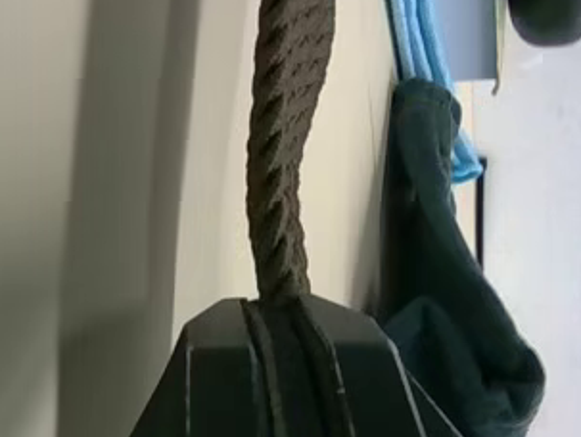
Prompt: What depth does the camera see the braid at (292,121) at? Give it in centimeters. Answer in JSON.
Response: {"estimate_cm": 10.3}

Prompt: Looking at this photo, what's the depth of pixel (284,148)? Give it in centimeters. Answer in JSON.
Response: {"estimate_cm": 9.9}

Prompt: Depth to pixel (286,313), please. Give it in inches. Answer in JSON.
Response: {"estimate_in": 3.3}

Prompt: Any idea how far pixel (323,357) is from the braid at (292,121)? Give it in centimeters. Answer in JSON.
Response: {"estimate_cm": 4.0}

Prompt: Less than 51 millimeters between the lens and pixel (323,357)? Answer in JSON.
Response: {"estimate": false}

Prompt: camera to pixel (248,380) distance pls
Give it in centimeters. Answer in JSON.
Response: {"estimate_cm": 6.9}

